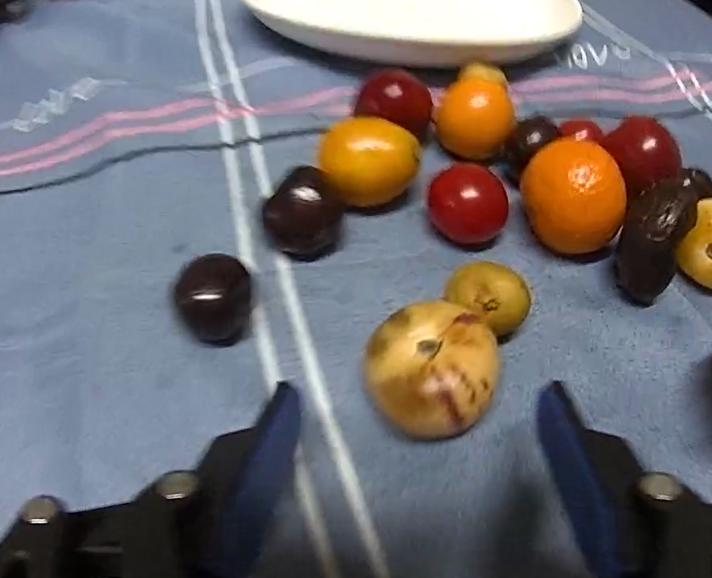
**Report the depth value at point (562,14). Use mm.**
300 mm or so.

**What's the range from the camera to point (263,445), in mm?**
Roughly 97 mm.

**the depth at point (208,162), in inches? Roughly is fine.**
Looks like 9 in.

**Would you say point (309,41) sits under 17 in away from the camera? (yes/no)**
yes

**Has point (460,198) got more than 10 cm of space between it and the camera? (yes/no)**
yes

